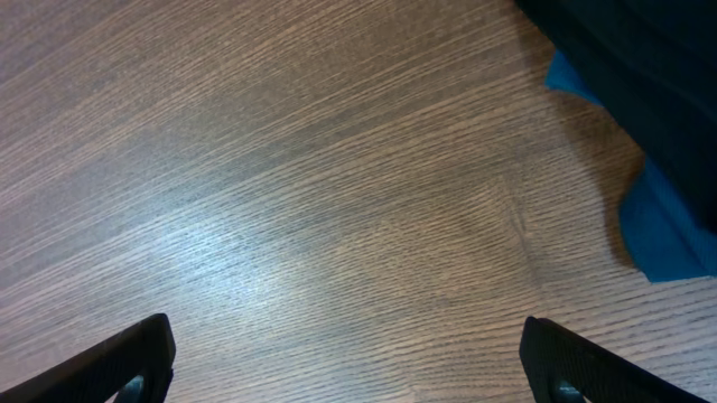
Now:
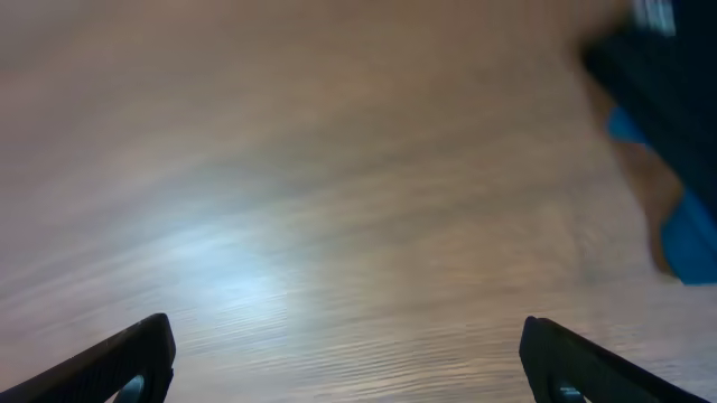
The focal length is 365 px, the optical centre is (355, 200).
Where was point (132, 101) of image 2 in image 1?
out of view
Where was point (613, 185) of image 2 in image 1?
[559, 158]
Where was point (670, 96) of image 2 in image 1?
[623, 33]
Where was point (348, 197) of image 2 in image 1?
[241, 204]
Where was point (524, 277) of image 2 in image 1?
[459, 285]
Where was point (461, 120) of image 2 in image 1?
[364, 91]
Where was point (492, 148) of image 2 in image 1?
[406, 124]
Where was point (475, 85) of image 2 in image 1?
[378, 42]
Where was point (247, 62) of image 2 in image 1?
[97, 40]
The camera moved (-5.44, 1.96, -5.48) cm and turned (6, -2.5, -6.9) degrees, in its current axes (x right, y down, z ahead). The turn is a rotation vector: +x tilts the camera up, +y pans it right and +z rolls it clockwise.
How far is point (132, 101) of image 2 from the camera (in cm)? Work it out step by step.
Match in image 1: out of view, so can't triangulate
Depth by eye ≈ 34.2 cm
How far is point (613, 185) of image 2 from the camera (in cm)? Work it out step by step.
Match in image 1: (559, 158)
Lens distortion: small
Without the rotation = (559, 158) rotated by (-6, 2.5, 6.9) degrees = (581, 222)
Disparity in y = 222 - 185 = 37 px
Pixels from centre = 222 - 200 = 22 px
Depth = (focal length · move down - pixels from centre · move ahead) / disparity = (365 · 1.96 - 22 · (-5.48)) / 37 = (715.4 - (-120.56)) / 37 = 835.96 / 37 = 22.6 cm
